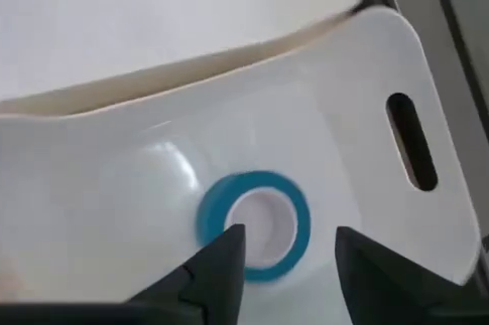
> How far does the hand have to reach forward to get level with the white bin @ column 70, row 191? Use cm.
around 5.8 cm
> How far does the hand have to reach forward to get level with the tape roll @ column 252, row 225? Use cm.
around 6.3 cm
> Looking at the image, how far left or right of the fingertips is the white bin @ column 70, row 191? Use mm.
107 mm left
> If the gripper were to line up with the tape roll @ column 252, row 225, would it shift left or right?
left
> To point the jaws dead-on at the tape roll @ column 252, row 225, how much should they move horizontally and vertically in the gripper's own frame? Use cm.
1.5 cm left, 2.9 cm down
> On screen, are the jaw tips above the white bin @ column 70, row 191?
no
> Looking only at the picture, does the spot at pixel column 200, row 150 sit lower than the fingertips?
no
